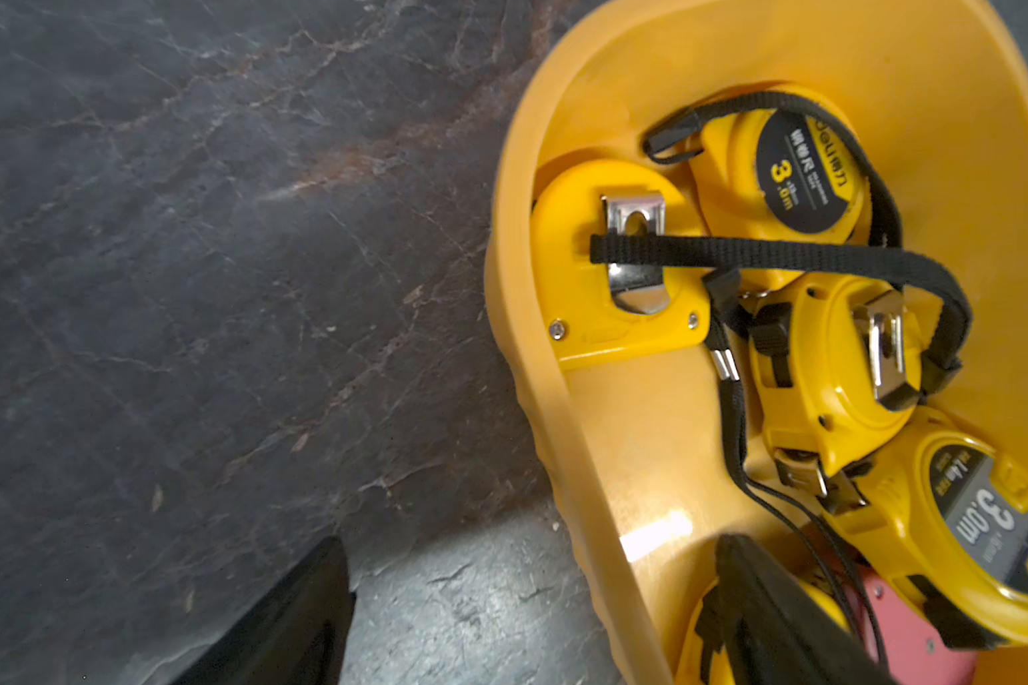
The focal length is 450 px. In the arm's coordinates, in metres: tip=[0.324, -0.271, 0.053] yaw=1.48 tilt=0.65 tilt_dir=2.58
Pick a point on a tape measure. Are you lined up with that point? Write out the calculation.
Tape measure: at (946, 520)
Going straight down, the gripper lands at: (484, 509)
Error right in the image ≈ 0.127 m
Error up in the image ≈ -0.004 m
Image right, in the arm's axes = (cos(yaw), sin(yaw)) = (cos(1.48), sin(1.48)) = (0.091, 0.996)
Image up, in the arm's axes = (-sin(yaw), cos(yaw)) = (-0.996, 0.091)
Move = error right × image right + error up × image up = 0.127 × (0.091, 0.996) + (-0.004) × (-0.996, 0.091) = (0.016, 0.126) m
Goal = tip + move = (0.324, -0.271) + (0.016, 0.126) = (0.340, -0.145) m
Length of the move = √(0.016² + 0.126²) = 0.127 m
Lined up (within 0.02 m)? 0.127 ≥ 0.02, so no
